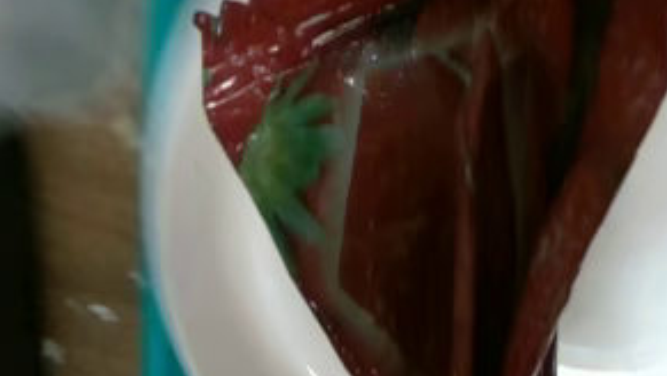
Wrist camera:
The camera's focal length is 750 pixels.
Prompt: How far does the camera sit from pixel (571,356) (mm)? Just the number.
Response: 164

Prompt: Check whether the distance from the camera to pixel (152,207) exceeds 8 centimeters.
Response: Yes.

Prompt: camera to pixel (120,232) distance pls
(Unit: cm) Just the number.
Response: 19.9

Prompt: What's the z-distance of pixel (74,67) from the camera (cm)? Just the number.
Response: 18.3

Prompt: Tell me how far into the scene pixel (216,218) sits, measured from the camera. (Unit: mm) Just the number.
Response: 174

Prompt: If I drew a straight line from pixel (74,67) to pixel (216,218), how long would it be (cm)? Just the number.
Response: 4.8

